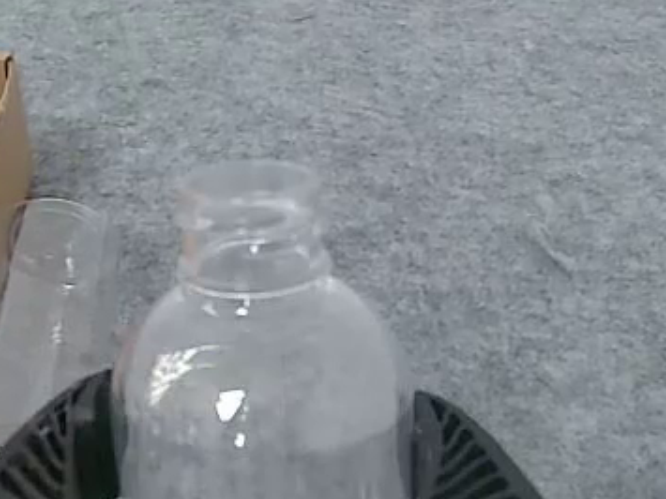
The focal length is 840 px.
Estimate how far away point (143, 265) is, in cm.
30.9
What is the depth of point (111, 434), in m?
0.119
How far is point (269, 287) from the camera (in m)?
0.124
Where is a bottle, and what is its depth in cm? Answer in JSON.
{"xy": [261, 402], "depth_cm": 11.5}
